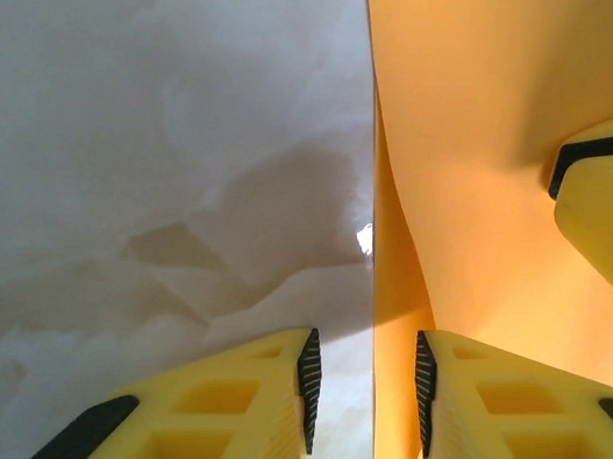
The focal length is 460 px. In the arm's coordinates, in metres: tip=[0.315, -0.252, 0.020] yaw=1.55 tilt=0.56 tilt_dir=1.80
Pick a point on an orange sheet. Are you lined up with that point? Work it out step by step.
Orange sheet: at (530, 20)
Going straight down, the gripper lands at: (353, 334)
Error right in the image ≈ 0.042 m
Error up in the image ≈ 0.065 m
Image right, in the arm's axes = (cos(yaw), sin(yaw)) = (cos(1.55), sin(1.55)) = (0.021, 1.000)
Image up, in the arm's axes = (-sin(yaw), cos(yaw)) = (-1.000, 0.021)
Move = error right × image right + error up × image up = 0.042 × (0.021, 1.000) + 0.065 × (-1.000, 0.021) = (-0.064, 0.043) m
Target = tip + move = (0.315, -0.252) + (-0.064, 0.043) = (0.251, -0.209) m
Distance to move = √((-0.064)² + 0.043²) = 0.077 m
Lined up (within 0.02 m)? 0.077 ≥ 0.02, so no
